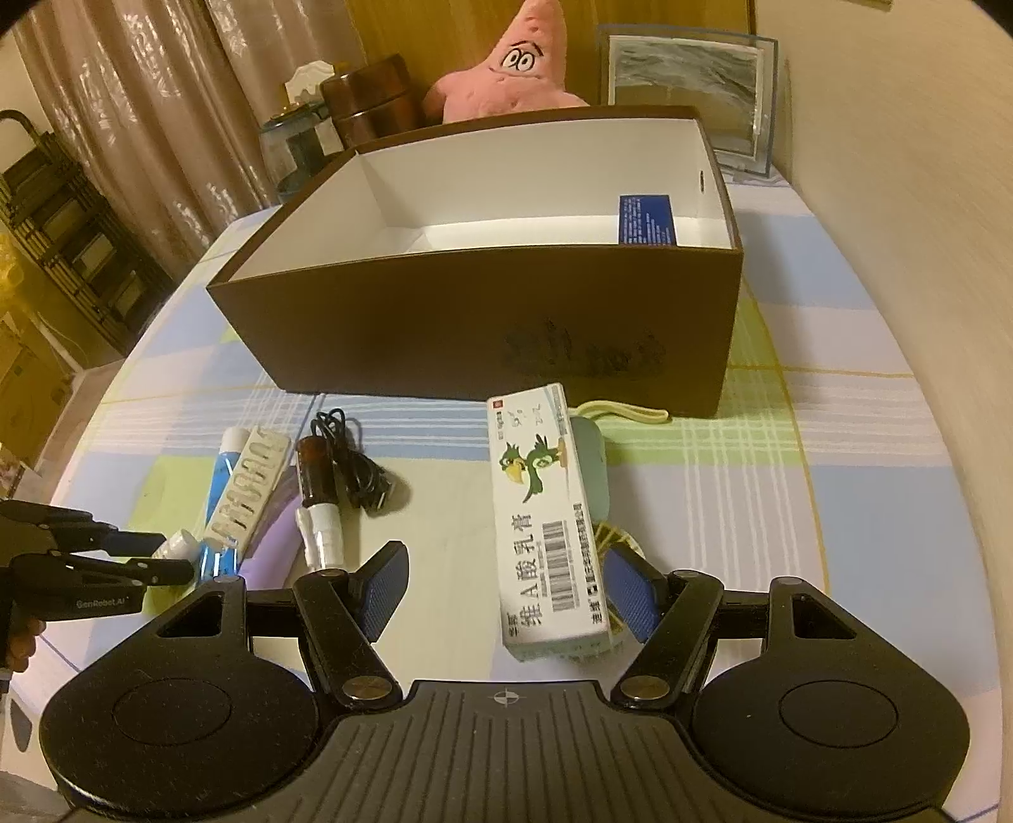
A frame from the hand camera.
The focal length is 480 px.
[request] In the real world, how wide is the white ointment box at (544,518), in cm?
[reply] 3.9
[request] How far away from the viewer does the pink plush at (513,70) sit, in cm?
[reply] 41.2
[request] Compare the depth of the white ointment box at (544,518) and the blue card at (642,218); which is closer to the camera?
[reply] white ointment box
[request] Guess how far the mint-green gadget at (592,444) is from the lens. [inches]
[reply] 10.0
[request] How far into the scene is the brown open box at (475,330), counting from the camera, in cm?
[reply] 26.2
